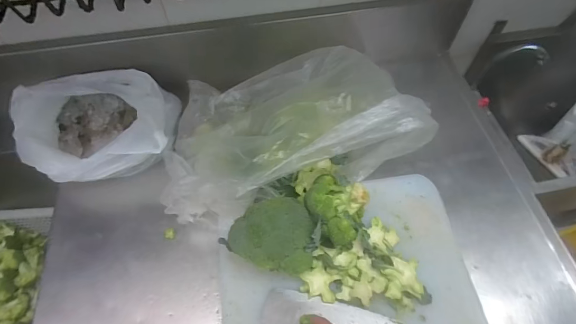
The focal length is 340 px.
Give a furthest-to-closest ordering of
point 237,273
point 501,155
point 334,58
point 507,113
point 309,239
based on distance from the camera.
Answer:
point 507,113, point 501,155, point 334,58, point 237,273, point 309,239

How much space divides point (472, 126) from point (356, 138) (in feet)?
1.277

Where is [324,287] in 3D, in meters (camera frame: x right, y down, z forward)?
(0.057, 0.195, 0.528)

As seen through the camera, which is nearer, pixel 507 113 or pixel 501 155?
pixel 501 155

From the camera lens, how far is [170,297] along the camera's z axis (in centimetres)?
56.4

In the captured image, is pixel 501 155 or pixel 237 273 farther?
pixel 501 155

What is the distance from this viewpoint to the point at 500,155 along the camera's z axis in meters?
0.697

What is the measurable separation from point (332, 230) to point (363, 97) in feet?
0.661

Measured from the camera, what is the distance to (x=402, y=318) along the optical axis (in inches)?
20.26

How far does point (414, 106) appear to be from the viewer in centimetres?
47.9

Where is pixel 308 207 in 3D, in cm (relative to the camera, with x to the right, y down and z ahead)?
(3.1, 7.0, 52.2)

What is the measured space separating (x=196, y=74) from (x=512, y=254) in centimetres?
75.6

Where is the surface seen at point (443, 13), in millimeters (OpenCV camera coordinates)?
(341, -327, 745)

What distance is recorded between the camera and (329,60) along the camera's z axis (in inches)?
23.73

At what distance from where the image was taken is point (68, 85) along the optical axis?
618 mm

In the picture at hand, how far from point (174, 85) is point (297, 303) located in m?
0.577

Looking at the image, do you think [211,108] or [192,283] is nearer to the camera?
[192,283]

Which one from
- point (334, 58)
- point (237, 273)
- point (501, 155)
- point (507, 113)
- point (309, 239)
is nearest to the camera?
point (309, 239)

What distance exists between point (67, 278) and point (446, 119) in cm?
77.2

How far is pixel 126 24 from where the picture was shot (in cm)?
63.9

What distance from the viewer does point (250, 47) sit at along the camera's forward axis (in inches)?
33.52

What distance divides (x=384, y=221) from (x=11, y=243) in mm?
976

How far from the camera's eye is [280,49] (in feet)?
2.844
